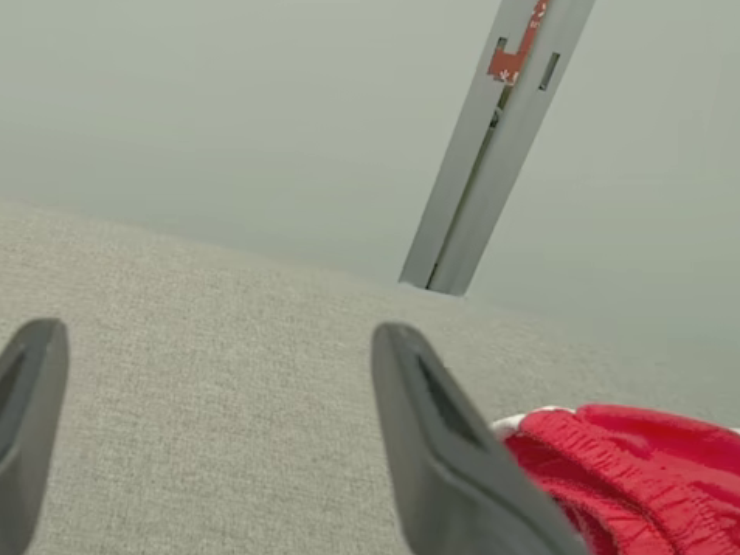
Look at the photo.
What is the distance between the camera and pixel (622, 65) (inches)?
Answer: 30.6 inches.
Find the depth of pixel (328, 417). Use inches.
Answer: 13.4 inches.
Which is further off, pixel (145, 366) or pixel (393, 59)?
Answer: Pixel (393, 59).
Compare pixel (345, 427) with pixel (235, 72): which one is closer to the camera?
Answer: Pixel (345, 427).
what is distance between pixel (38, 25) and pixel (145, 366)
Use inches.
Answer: 19.7 inches.
